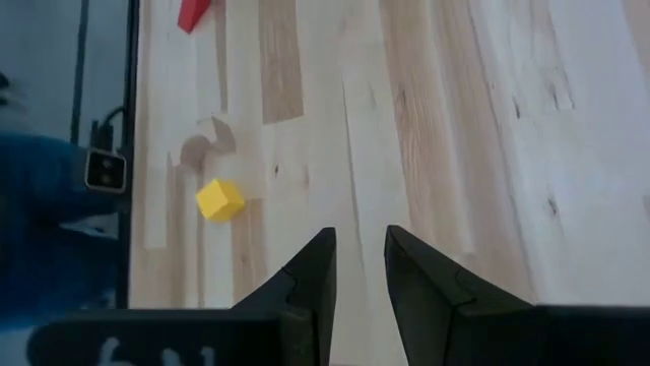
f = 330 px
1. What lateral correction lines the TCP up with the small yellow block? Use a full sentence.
The side-to-side move that centers the gripper on the small yellow block is 11.3 centimeters to the left.
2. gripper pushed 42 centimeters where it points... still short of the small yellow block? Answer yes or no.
No
